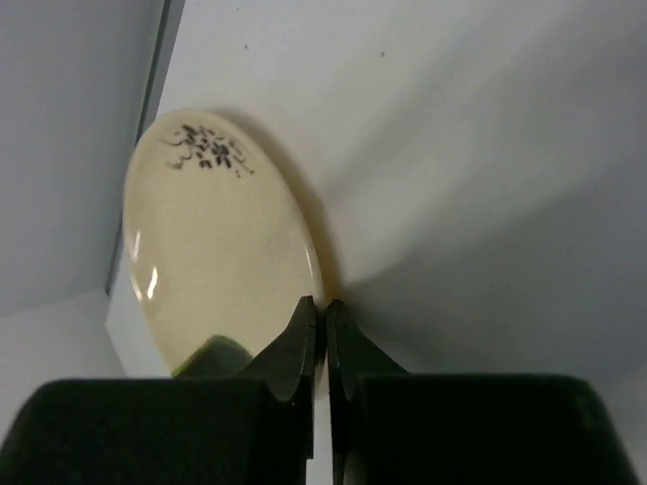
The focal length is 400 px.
The cream plate near (217, 232) is at a depth of 183 mm.
The surface at (613, 78) appears at a camera distance of 71 mm.
The estimated depth of the surface at (565, 105) from the camera is 77 mm.
Along the camera's viewing axis, the surface at (161, 299) is 235 mm out.
Measured from the camera, the surface at (441, 26) is 92 mm away.
The distance separating the cream plate near (217, 232) and the surface at (306, 347) is roughly 103 mm.
The surface at (495, 283) appears at a camera distance of 99 mm.
